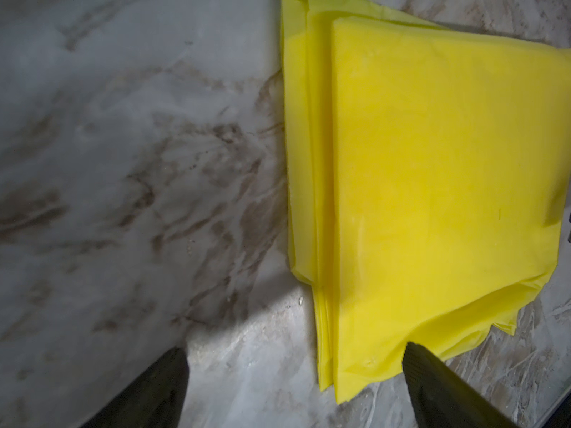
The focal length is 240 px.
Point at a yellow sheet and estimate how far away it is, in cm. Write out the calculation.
Location: (455, 109)
Edges: (454, 355), (458, 33)
Span in pixels = √((458 − 454)² + (355 − 33)²) = 322 px
Real span ≈ 17.4 cm
Depth = focal length × real span / span in pixels = 240 × 17.4 / 322 = 13.0 cm
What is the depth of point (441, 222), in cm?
13.1
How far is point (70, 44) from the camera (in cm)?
7.2
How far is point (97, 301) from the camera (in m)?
0.08
